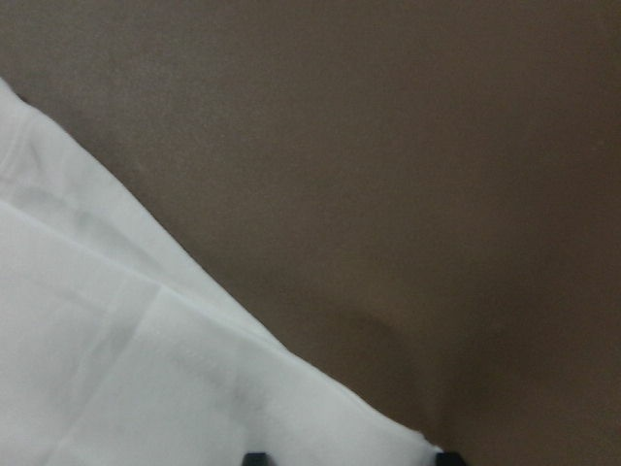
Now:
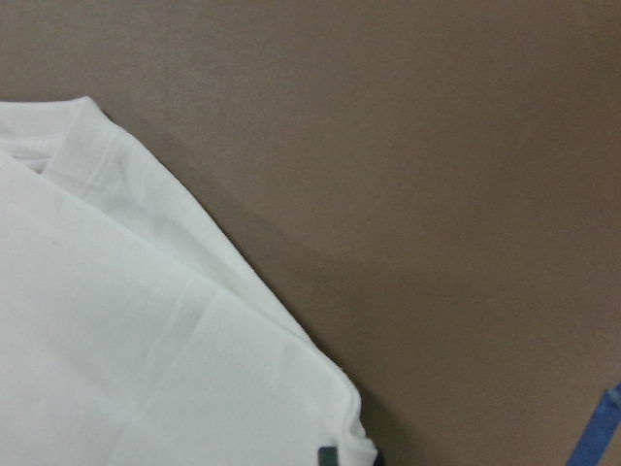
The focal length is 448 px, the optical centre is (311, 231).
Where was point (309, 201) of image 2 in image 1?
[275, 209]
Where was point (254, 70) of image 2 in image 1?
[214, 60]
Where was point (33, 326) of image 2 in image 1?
out of view
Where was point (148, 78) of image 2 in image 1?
[92, 69]
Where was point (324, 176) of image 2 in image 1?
[293, 179]
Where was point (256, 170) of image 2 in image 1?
[213, 173]
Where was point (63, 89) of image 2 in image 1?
out of view
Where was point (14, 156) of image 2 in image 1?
out of view
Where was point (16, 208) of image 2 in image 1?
out of view
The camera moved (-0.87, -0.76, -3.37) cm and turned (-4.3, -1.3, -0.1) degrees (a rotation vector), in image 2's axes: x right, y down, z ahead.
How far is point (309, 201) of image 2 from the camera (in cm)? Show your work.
Match in image 1: (275, 209)
Lens distortion: small
Without the rotation = (275, 209) rotated by (4.3, 1.3, 0.1) degrees = (285, 175)
Disparity in y = 175 - 201 = -26 px
Pixels from centre = 175 - 231 = -56 px
Depth = (focal length · move down - pixels from centre · move ahead) / disparity = (448 · (-0.76) - (-56) · (-3.37)) / (-26) = (-340.48 - 188.72) / (-26) = -529.2 / (-26) = 20.4 cm
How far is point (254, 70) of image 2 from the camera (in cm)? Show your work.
Match in image 1: (214, 60)
Lens distortion: small
Without the rotation = (214, 60) rotated by (4.3, 1.3, 0.1) degrees = (222, 21)
Disparity in y = 21 - 70 = -49 px
Pixels from centre = 21 - 231 = -210 px
Depth = (focal length · move down - pixels from centre · move ahead) / disparity = (448 · (-0.76) - (-210) · (-3.37)) / (-49) = (-340.48 - 707.7) / (-49) = -1048.18 / (-49) = 21.4 cm
